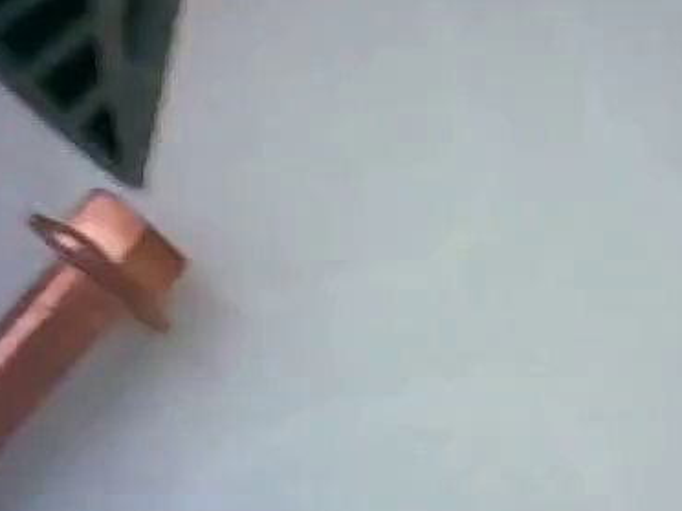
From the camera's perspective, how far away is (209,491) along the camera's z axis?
0.252 meters

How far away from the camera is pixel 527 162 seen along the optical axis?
212 millimetres

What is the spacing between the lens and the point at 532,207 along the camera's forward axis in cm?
21.5

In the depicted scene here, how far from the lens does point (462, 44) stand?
0.204 meters

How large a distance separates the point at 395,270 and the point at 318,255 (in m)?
0.021

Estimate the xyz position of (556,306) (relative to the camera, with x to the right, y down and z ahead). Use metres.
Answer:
(0.059, 0.014, 0.223)

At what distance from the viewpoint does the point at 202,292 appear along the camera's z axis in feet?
0.757

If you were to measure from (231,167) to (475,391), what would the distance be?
0.299 ft

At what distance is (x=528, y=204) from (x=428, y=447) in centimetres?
7.8

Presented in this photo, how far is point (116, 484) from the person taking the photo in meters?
0.254

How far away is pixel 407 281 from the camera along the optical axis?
0.737 feet

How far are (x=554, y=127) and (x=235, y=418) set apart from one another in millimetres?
121

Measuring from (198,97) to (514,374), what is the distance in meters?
0.112

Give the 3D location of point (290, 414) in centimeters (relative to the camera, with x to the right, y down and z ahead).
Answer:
(-1.5, 4.6, 24.1)

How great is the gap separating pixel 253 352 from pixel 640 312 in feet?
0.353

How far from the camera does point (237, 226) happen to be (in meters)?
0.224

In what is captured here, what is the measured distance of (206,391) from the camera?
0.789 feet

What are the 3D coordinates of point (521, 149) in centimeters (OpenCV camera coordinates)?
(4.6, -2.7, 21.1)
